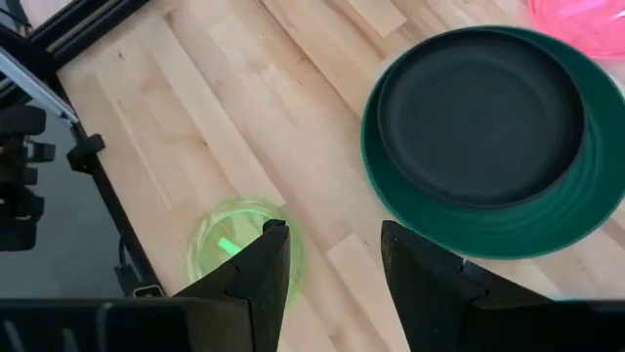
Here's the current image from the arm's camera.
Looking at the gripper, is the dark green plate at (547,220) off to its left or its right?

My answer: right.

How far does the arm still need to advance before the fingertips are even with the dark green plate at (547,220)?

Around 17.9 cm forward.

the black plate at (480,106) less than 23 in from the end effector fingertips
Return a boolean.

True

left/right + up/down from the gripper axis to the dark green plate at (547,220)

It's 22.0 cm right and 9.2 cm down in the gripper's frame.

